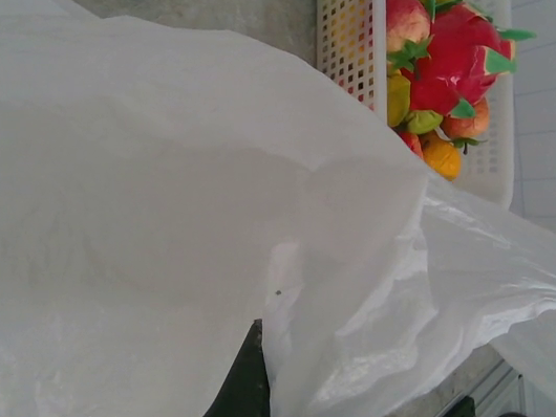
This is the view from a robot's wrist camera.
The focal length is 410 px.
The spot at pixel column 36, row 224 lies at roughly 9.0 inches from the camera.
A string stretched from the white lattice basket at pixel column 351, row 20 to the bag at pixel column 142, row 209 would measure 9.6 inches.
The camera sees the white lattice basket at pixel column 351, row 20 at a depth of 14.0 inches.
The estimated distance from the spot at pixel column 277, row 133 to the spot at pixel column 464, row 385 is 21.4 inches.
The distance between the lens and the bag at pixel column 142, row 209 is 10.3 inches.
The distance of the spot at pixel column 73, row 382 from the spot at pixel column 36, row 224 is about 3.7 inches.
